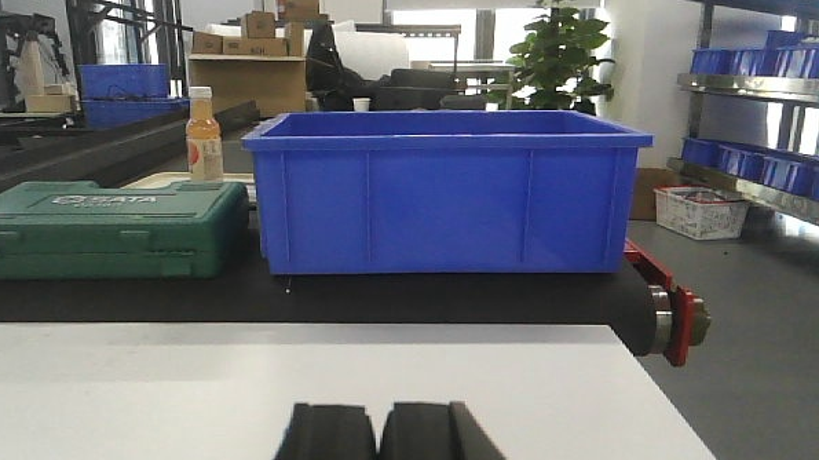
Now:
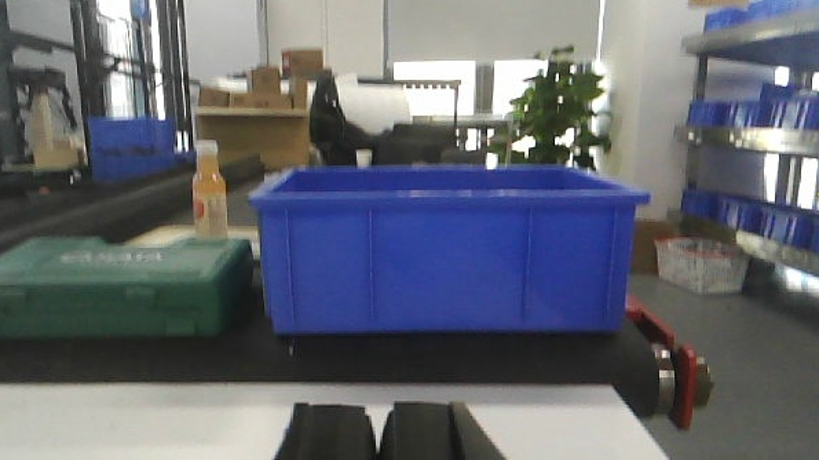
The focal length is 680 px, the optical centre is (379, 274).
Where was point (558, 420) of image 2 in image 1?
[554, 359]
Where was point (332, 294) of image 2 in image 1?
[329, 235]
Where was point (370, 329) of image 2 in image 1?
[368, 271]
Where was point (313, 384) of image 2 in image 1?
[310, 324]
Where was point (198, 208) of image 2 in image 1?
[193, 153]
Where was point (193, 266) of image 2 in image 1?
[188, 209]
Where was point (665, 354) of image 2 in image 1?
[663, 295]
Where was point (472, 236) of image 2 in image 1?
[471, 175]
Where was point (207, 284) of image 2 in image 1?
[202, 226]
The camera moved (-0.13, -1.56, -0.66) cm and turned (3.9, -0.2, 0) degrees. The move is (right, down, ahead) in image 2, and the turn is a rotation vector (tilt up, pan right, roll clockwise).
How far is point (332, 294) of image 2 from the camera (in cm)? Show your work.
Match in image 1: (329, 235)
Lens distortion: small
With the camera's turn undone = (329, 235) rotated by (-3.9, 0.2, 0) degrees = (331, 281)
Disparity in y = 281 - 294 = -13 px
Pixels from centre = 281 - 274 = 7 px
Depth = (focal length * move down - pixels from centre * move ahead) / disparity = (680 * (-1.56) - 7 * (-0.66)) / (-13) = (-1060.8 - (-4.62)) / (-13) = -1056.18 / (-13) = 81.2 cm
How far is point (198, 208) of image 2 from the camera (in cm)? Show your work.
Match in image 1: (193, 153)
Lens distortion: small
With the camera's turn undone = (193, 153) rotated by (-3.9, 0.2, 0) degrees = (197, 200)
Disparity in y = 200 - 208 = -8 px, too small to triangulate
Depth ~ 127.6 cm
